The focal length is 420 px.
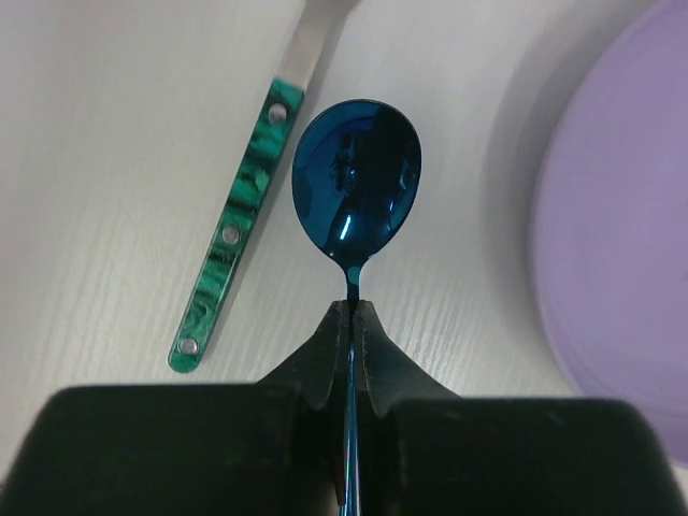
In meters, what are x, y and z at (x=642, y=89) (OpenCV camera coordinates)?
(0.122, -0.070, 0.173)

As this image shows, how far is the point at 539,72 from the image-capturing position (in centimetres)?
17.2

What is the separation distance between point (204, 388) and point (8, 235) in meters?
0.171

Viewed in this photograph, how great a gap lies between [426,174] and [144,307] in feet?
0.410

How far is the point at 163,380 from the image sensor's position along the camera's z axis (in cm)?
16.9

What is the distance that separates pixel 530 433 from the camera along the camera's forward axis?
0.031 metres

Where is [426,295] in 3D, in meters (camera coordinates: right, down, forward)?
(0.032, 0.015, 0.177)

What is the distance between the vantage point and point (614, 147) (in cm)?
17.5

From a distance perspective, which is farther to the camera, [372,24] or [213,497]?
[372,24]

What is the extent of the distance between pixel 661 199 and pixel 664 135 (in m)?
0.027

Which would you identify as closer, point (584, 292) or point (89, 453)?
point (89, 453)

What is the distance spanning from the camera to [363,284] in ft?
0.570

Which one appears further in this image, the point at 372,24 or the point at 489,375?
the point at 489,375

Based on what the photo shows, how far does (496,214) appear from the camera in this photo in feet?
0.581

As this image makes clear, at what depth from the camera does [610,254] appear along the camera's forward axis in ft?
0.593

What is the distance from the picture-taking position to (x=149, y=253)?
0.163 metres

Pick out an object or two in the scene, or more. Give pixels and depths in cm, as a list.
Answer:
- purple plate [618,215]: 18.0 cm
- shiny blue spoon [357,177]: 13.0 cm
- green-handled knife [231,253]: 15.7 cm

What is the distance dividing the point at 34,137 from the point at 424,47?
153 millimetres
